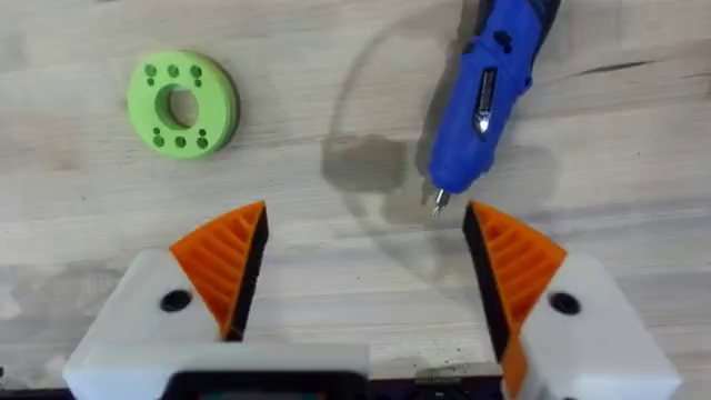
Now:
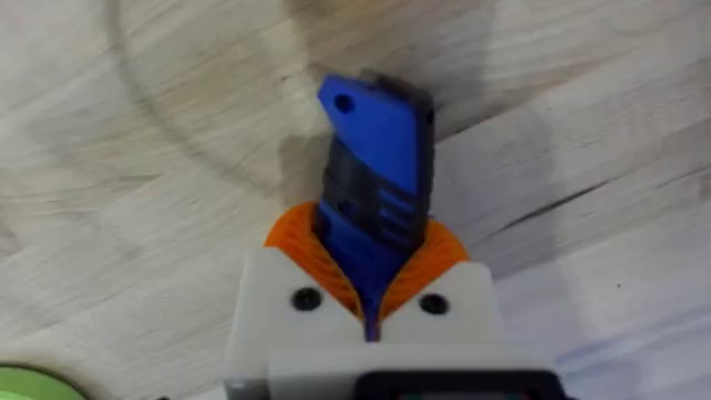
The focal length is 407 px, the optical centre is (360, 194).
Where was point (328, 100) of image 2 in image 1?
out of view
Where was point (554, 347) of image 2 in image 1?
[580, 196]
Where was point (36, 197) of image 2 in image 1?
out of view
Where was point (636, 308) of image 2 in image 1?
[645, 179]
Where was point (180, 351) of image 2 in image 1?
[327, 95]
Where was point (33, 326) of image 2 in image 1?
[247, 33]
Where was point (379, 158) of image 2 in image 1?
out of view
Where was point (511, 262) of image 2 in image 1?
[576, 104]
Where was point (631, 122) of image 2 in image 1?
[678, 23]
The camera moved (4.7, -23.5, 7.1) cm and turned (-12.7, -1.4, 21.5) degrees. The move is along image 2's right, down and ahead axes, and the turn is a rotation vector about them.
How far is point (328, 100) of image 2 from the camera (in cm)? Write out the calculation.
Same point in image 1: out of view, so can't triangulate
Depth ≈ 16.4 cm
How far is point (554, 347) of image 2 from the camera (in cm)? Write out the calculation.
Same point in image 1: (580, 196)
Lens distortion: small
With the camera's turn undone = (580, 196) rotated by (12.7, 1.4, -21.5) degrees = (571, 17)
Disparity in y = 17 - 347 = -330 px
Pixels from centre = 17 - 194 = -177 px
Depth = (focal length · move down - pixels from centre · move ahead) / disparity = (407 · (-23.5) - (-177) · 7.1) / (-330) = (-9564.5 - (-1256.7)) / (-330) = -8307.8 / (-330) = 25.2 cm
